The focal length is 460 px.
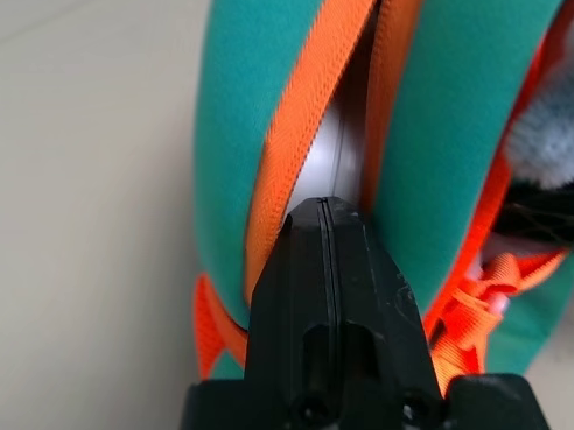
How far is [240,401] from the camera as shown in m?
0.06

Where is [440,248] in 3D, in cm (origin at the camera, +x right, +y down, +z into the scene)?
(3.3, 0.7, 10.0)

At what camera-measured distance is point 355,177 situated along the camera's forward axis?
0.11 meters

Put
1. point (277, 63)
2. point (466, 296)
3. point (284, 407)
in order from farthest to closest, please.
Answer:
point (466, 296) → point (277, 63) → point (284, 407)

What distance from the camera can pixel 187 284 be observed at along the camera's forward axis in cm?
26.3

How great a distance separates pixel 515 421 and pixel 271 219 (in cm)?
5.7

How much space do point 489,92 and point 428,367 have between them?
0.160 ft

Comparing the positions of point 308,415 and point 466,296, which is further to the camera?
point 466,296

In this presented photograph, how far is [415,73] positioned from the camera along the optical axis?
8.5 cm

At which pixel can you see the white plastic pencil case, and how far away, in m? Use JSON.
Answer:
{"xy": [320, 161], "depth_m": 0.111}

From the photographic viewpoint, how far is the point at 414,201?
95 millimetres

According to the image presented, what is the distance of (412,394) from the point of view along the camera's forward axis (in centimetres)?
6.5

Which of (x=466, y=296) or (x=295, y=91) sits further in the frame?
(x=466, y=296)

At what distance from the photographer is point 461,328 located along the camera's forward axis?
17.7cm

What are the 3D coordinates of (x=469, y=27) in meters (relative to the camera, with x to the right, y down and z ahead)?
(0.031, -0.032, 0.077)

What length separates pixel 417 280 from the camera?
10.5 centimetres
